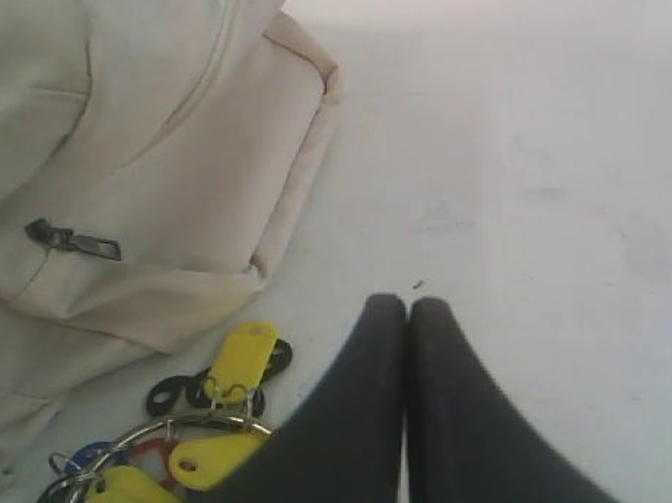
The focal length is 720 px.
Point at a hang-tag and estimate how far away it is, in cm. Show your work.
Position in the image: (242, 359)
Opposite edges: (220, 352), (262, 373)
Size in the image = √((262 - 220)² + (373 - 352)²) = 47 px
True size ≈ 2.0 cm
Depth = focal length · true size / size in the image = 720 · 2.0 / 47 = 30.6 cm
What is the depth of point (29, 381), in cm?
27.3
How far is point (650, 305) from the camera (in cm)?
34.7
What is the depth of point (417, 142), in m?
0.452
